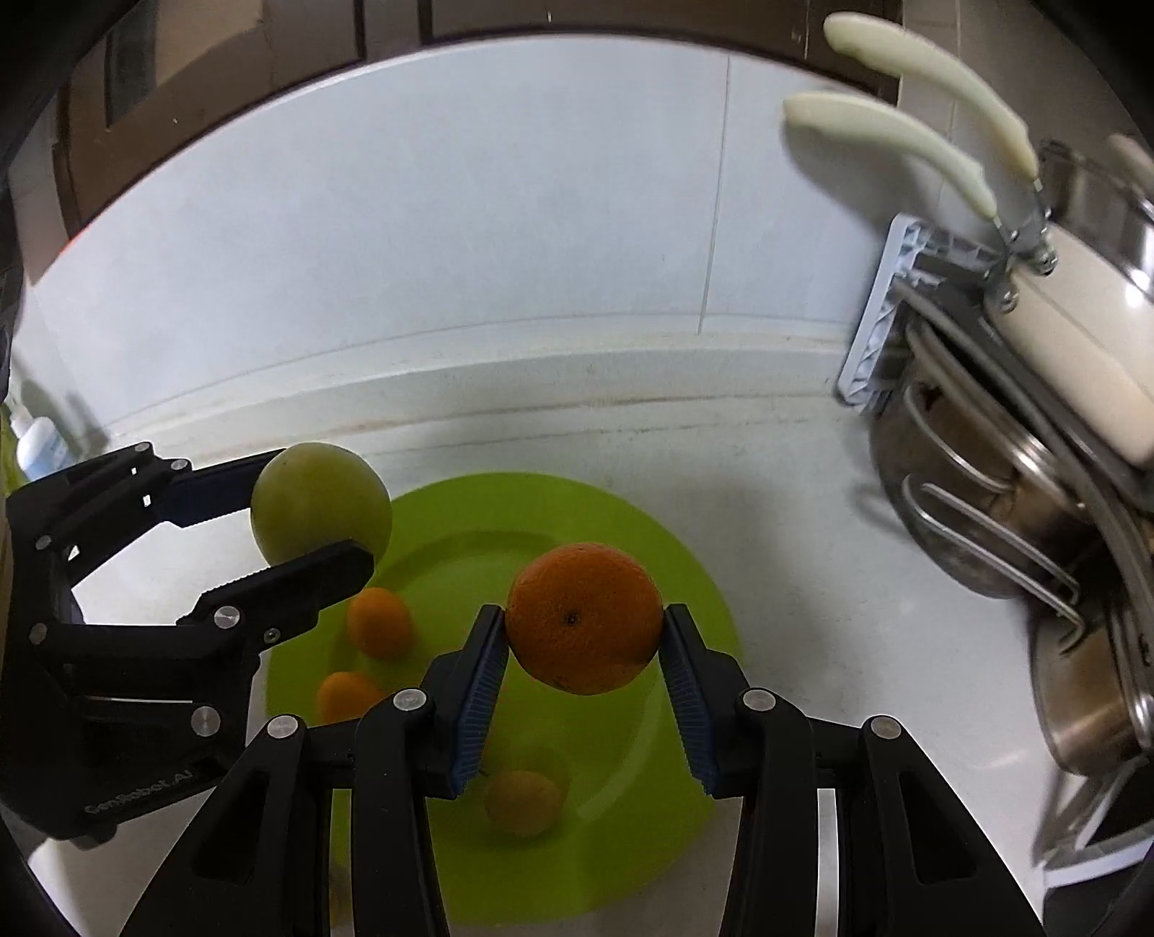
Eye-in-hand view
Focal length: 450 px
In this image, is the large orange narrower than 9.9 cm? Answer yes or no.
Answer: yes
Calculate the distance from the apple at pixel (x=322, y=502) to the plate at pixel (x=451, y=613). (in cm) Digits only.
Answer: 11.2
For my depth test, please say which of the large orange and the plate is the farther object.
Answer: plate
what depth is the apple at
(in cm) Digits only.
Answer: 11.2
